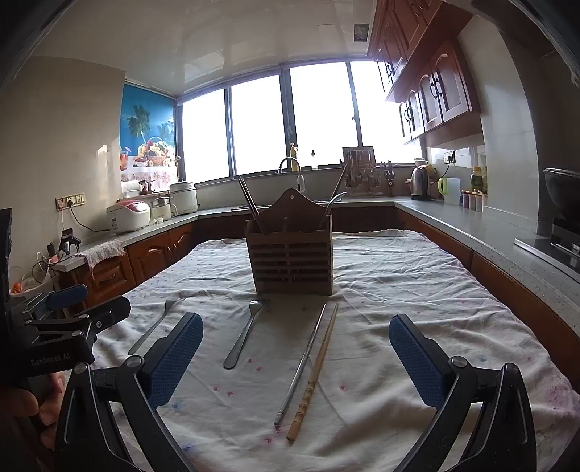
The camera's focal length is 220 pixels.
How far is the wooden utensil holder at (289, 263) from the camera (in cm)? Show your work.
Real size ≈ 14.5 cm
Edge pixels: (249, 258), (332, 255)
Size in the image = √((332 - 249)² + (258 - 255)²) = 83 px
Depth = focal length · real size / size in the image = 220 · 14.5 / 83 = 38.4 cm
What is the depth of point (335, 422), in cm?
14.7
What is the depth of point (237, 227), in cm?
155.8
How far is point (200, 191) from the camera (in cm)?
219.4
